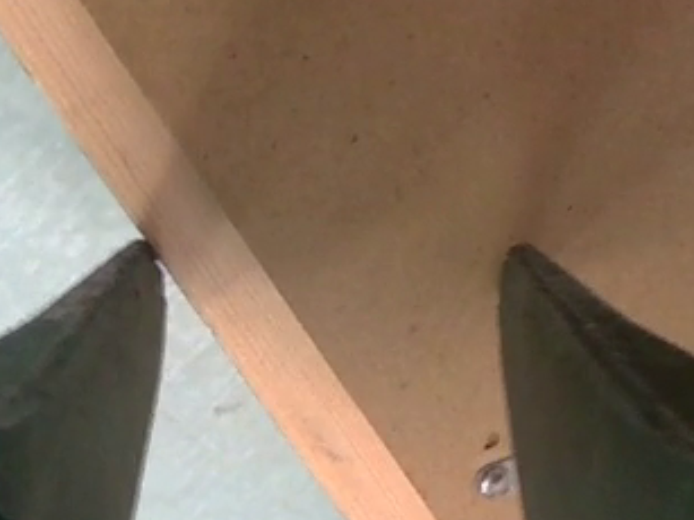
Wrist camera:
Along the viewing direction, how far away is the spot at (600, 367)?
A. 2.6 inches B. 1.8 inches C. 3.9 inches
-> C.
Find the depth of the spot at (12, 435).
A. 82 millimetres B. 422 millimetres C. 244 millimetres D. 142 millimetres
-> A.
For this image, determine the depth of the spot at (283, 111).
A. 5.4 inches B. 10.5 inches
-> A.
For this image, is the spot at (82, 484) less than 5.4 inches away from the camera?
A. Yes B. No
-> A.
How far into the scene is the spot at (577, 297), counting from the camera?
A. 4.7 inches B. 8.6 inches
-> A.
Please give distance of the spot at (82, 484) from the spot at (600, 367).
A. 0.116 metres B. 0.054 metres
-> B.
